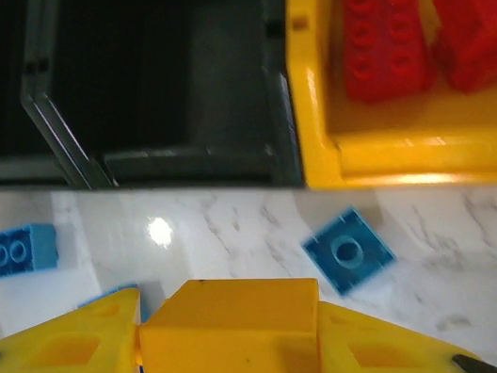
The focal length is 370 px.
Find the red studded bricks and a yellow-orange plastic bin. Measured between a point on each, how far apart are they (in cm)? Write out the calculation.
Red studded bricks: at (386, 35), depth ≈ 16.1 cm
Yellow-orange plastic bin: at (312, 114), depth ≈ 14.5 cm
Offset in the image plane ≈ 5.3 cm
Depth offset = 16.1 - 14.5 = 1.6 cm
Total distance = sqrt(offset in the image plane^2 + depth offset^2) = sqrt(5.3^2 + 1.6^2) = 5.5 cm
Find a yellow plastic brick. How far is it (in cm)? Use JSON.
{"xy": [226, 346], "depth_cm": 7.4}
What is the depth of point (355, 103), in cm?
19.3
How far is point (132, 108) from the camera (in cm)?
22.9
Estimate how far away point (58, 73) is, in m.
0.18
